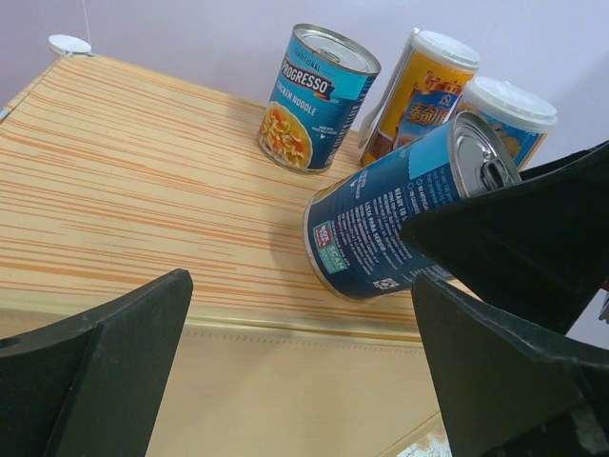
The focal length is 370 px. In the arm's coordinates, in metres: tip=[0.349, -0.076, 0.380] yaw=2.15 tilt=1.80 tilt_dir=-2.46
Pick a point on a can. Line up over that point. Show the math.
Can: at (358, 254)
Where the gripper would land: (247, 373)
Offset right in the image ~ 0.041 m
Offset up in the image ~ 0.053 m
Image right, in the arm's axes = (cos(yaw), sin(yaw)) = (cos(2.15), sin(2.15)) = (-0.547, 0.837)
Image up, in the arm's axes = (-sin(yaw), cos(yaw)) = (-0.837, -0.547)
Move = offset right * image right + offset up * image up = 0.041 * (-0.547, 0.837) + 0.053 * (-0.837, -0.547) = (-0.067, 0.005) m
New position = tip + move = (0.349, -0.076) + (-0.067, 0.005) = (0.282, -0.071) m
Distance to move = sqrt((-0.067)**2 + 0.005**2) = 0.067 m
Lined up to begin with (within 0.02 m)? 0.067 >= 0.02, so no
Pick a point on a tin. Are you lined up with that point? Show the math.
Tin: at (520, 116)
Where the gripper would land: (247, 373)
Offset right in the image ~ 0.118 m
Offset up in the image ~ 0.121 m
Image right, in the arm's axes = (cos(yaw), sin(yaw)) = (cos(2.15), sin(2.15)) = (-0.547, 0.837)
Image up, in the arm's axes = (-sin(yaw), cos(yaw)) = (-0.837, -0.547)
Move = offset right * image right + offset up * image up = 0.118 * (-0.547, 0.837) + 0.121 * (-0.837, -0.547) = (-0.166, 0.033) m
New position = tip + move = (0.349, -0.076) + (-0.166, 0.033) = (0.183, -0.043) m
Distance to move = sqrt((-0.166)**2 + 0.033**2) = 0.169 m
Lined up (within 0.02 m)? 0.169 >= 0.02, so no
